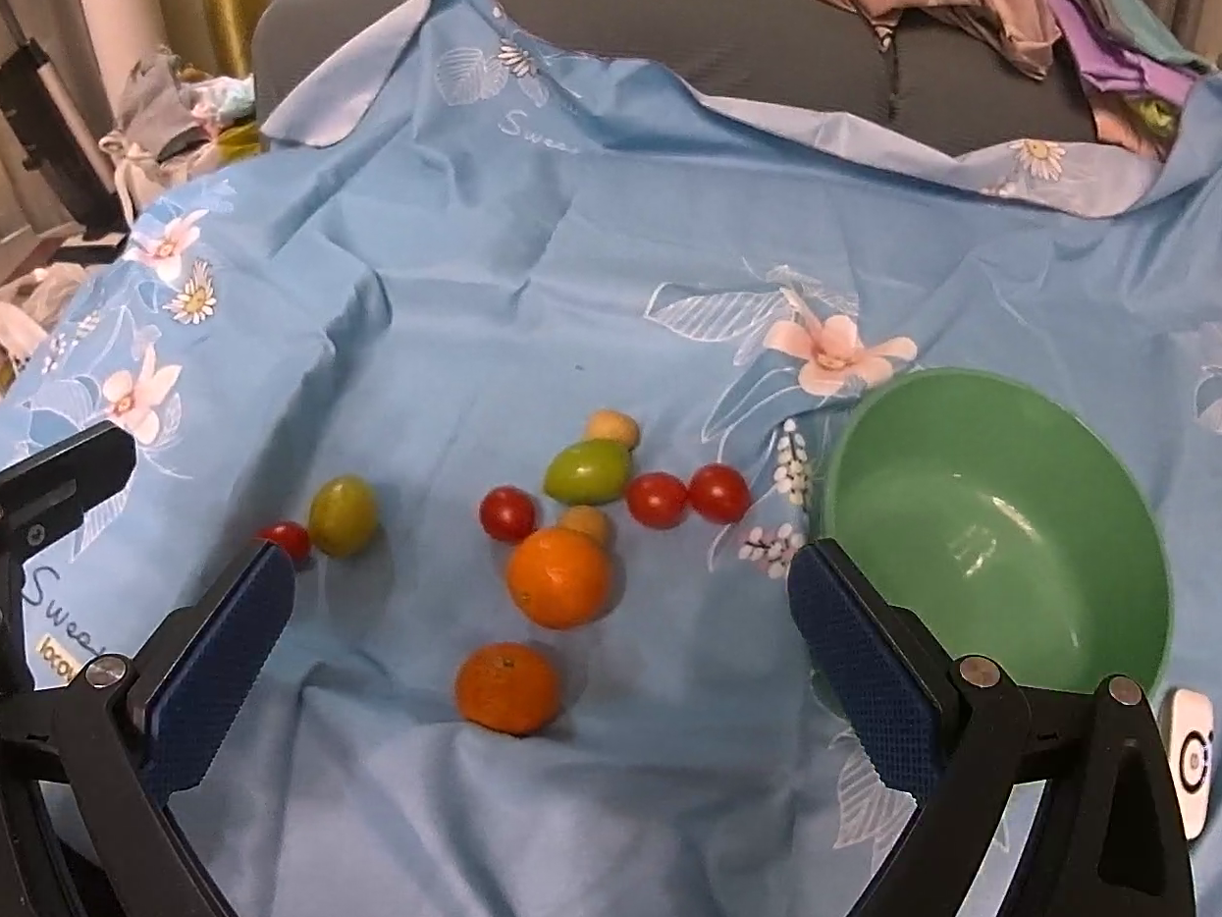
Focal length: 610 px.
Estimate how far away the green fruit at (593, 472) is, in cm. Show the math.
Physical size ≈ 4.3 cm
Edges: (546, 472), (631, 472)
Size in pixels = 631 - 546 = 85 px
Distance = focal length × physical size / size in pixels = 610 × 4.3 / 85 = 30.9 cm
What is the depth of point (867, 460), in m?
0.27
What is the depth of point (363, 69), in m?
0.60
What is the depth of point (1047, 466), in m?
0.25
